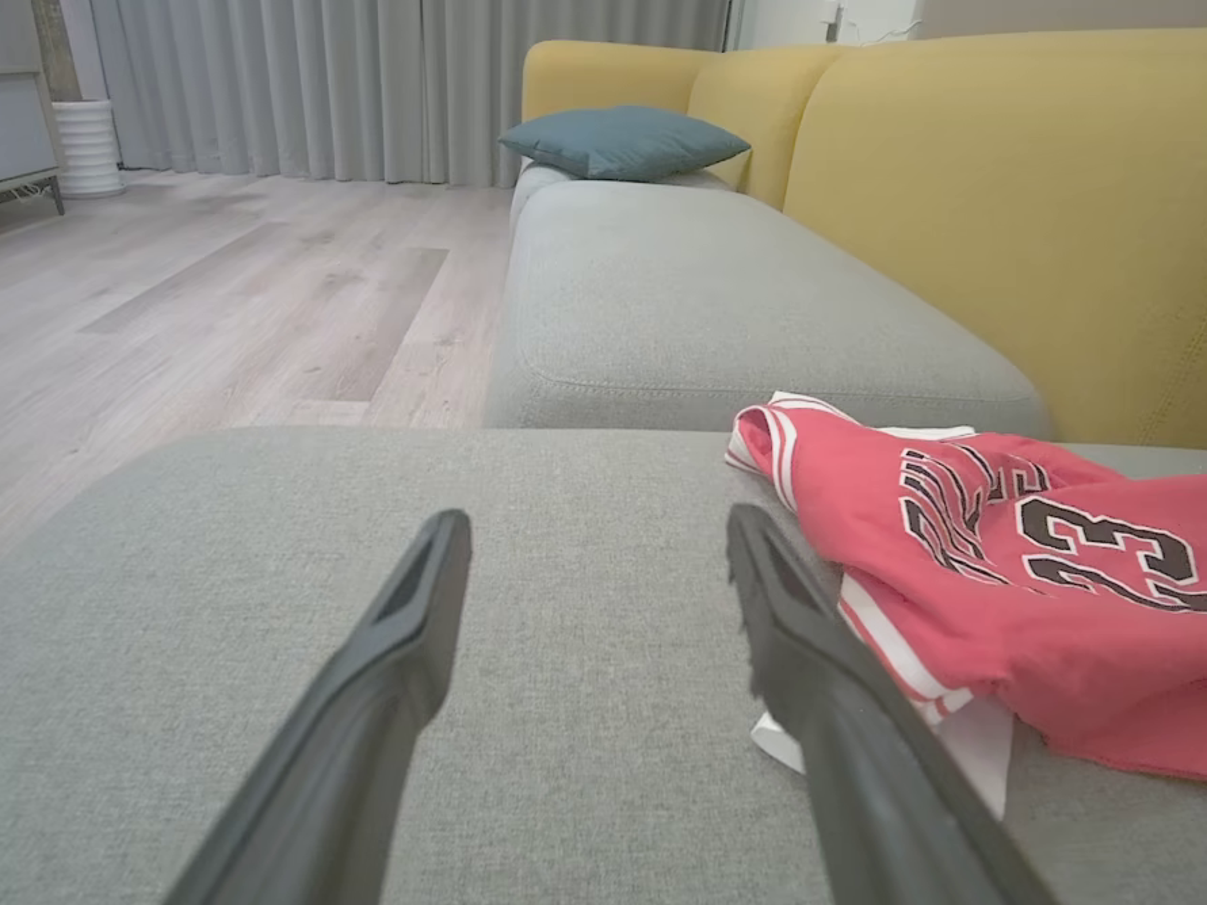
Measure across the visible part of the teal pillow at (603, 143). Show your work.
Physical size ≈ 63.2 cm
Edges: (503, 143), (748, 143)
Apparent size = 748 - 503 = 245 px
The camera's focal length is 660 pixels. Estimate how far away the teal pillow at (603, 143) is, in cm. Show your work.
Depth = focal length · physical size / apparent size = 660 · 63.2 / 245 = 170.3 cm
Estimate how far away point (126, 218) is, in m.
2.384
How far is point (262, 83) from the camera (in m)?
3.135
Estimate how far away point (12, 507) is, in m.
0.904
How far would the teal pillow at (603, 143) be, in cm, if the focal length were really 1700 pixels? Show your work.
Depth = focal length · physical size / apparent size = 1700 · 63.2 / 245 = 438.5 cm
